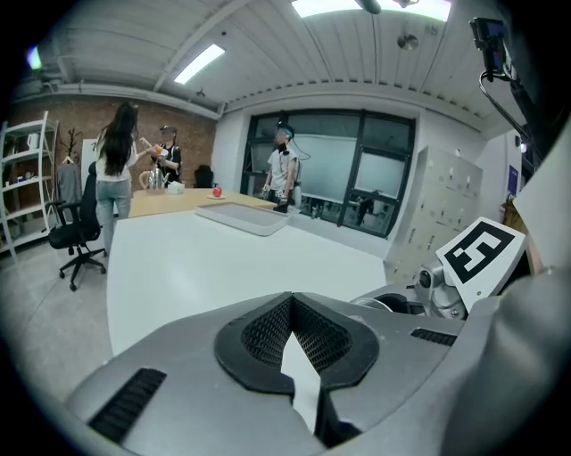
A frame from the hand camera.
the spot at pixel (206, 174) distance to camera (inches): 123
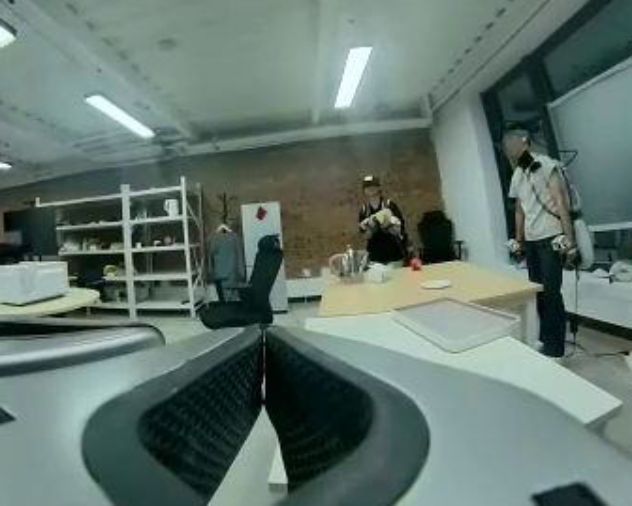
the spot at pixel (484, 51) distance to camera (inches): 95
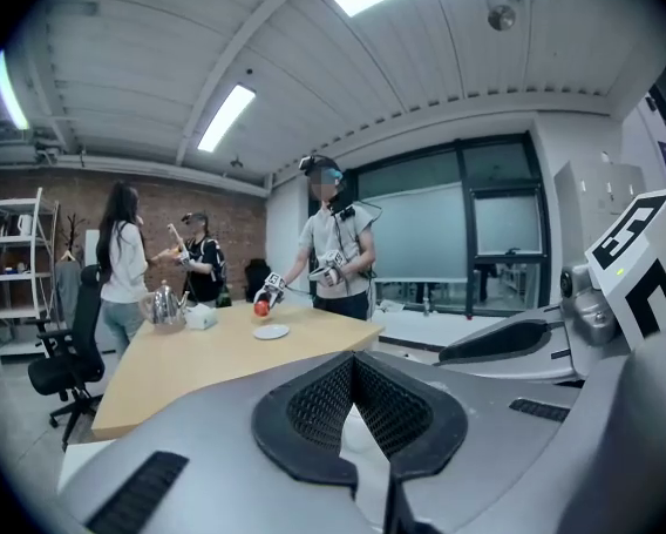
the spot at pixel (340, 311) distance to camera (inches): 42
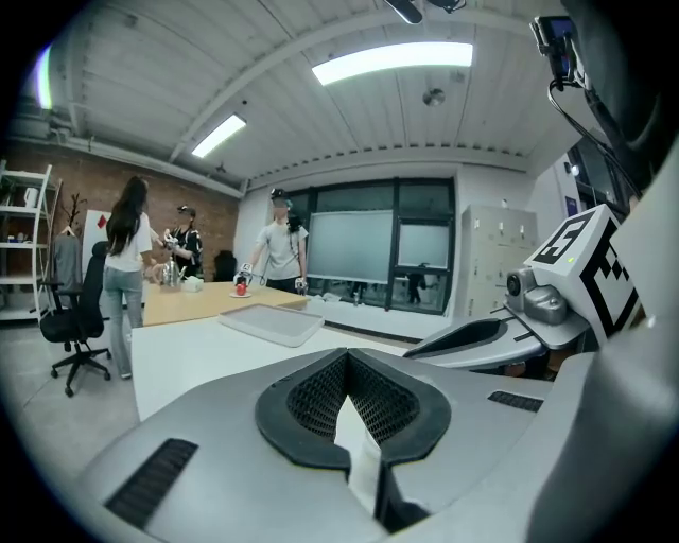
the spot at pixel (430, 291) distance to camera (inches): 91
